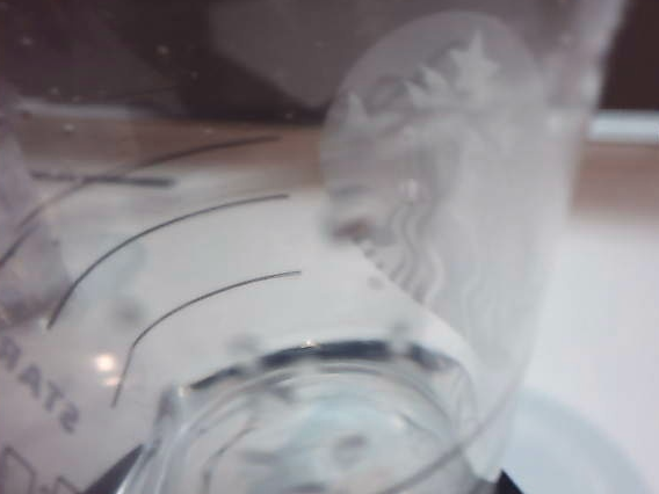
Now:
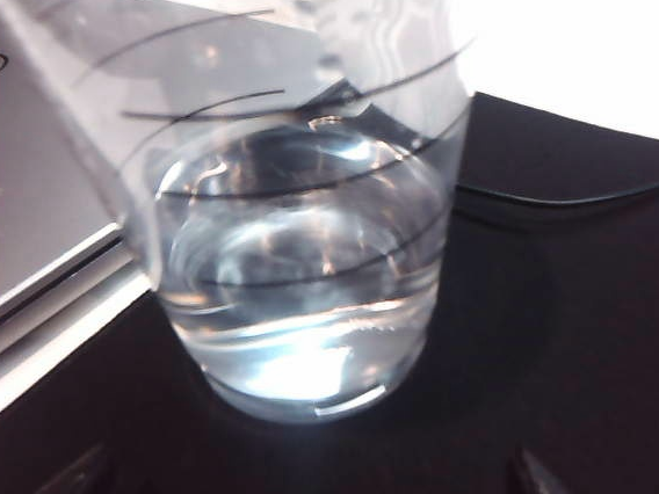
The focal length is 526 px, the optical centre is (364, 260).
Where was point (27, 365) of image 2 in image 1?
out of view
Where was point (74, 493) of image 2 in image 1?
on the gripper
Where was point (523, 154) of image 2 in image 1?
out of view
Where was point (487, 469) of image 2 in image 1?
out of view
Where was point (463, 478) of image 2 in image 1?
out of view
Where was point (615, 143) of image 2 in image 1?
out of view
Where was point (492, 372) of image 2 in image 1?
out of view
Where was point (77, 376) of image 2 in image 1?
out of view
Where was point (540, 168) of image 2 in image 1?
out of view
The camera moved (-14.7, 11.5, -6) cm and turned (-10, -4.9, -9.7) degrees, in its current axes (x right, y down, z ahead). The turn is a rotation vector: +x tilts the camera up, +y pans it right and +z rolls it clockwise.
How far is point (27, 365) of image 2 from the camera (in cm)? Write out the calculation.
In image 1: out of view, so can't triangulate
Depth by eye ≈ 14.3 cm
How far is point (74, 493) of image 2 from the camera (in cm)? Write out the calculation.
In image 1: it moves with the camera, so can't triangulate
Depth by eye ≈ 8.1 cm
